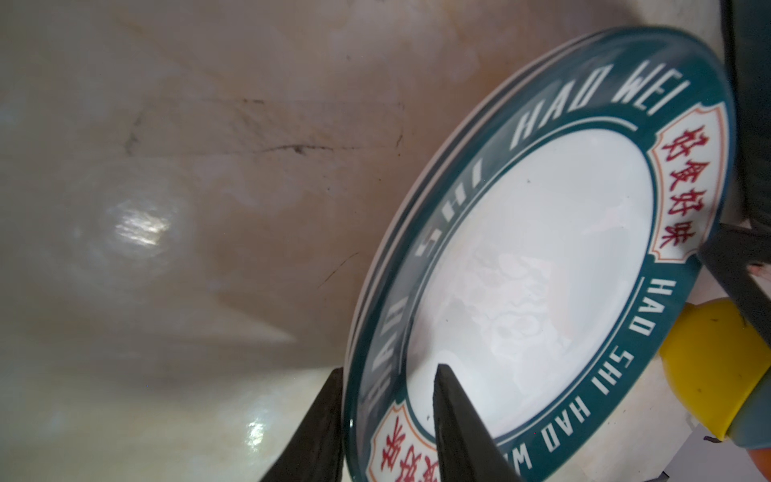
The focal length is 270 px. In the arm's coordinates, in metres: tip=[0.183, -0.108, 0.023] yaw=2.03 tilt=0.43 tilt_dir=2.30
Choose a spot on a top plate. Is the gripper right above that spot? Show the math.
Top plate: at (534, 270)
Going straight down, the gripper lands at: (386, 385)
Offset right in the image ≈ 0.070 m
Offset up in the image ≈ 0.026 m
Image right, in the arm's axes = (cos(yaw), sin(yaw)) = (cos(2.03), sin(2.03)) = (-0.443, 0.896)
Image up, in the arm's axes = (-sin(yaw), cos(yaw)) = (-0.896, -0.443)
Move = offset right × image right + offset up × image up = 0.070 × (-0.443, 0.896) + 0.026 × (-0.896, -0.443) = (-0.054, 0.051) m
Goal = tip + move = (0.183, -0.108) + (-0.054, 0.051) = (0.129, -0.057) m
Length of the move = √((-0.054)² + 0.051²) = 0.074 m
Lined up (within 0.02 m)? 0.074 ≥ 0.02, so no
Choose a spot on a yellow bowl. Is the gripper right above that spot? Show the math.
Yellow bowl: at (697, 345)
Going straight down, the gripper lands at: (386, 385)
Offset right in the image ≈ 0.261 m
Offset up in the image ≈ -0.072 m (measured in the arm's xy plane; from this camera angle, the point appears above the landing spot)
Image right, in the arm's axes = (cos(yaw), sin(yaw)) = (cos(2.03), sin(2.03)) = (-0.443, 0.896)
Image up, in the arm's axes = (-sin(yaw), cos(yaw)) = (-0.896, -0.443)
Move = offset right × image right + offset up × image up = 0.261 × (-0.443, 0.896) + (-0.072) × (-0.896, -0.443) = (-0.051, 0.266) m
Goal = tip + move = (0.183, -0.108) + (-0.051, 0.266) = (0.132, 0.158) m
Length of the move = √((-0.051)² + 0.266²) = 0.271 m
Lined up (within 0.02 m)? 0.271 ≥ 0.02, so no
